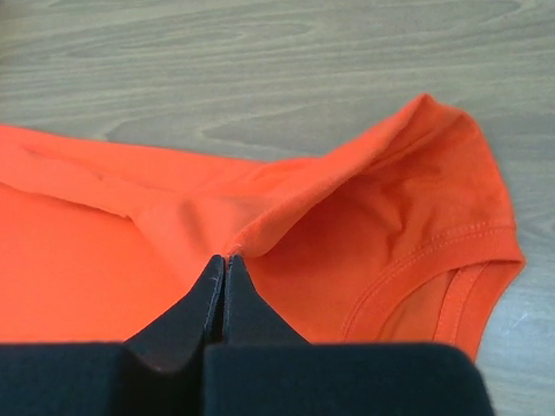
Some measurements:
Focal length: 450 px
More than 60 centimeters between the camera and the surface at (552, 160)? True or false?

False.

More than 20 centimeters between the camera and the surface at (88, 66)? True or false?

True.

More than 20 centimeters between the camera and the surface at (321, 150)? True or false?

True.

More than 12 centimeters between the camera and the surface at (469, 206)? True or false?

True.

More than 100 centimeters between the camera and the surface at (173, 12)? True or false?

False.

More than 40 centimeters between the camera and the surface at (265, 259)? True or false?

False.

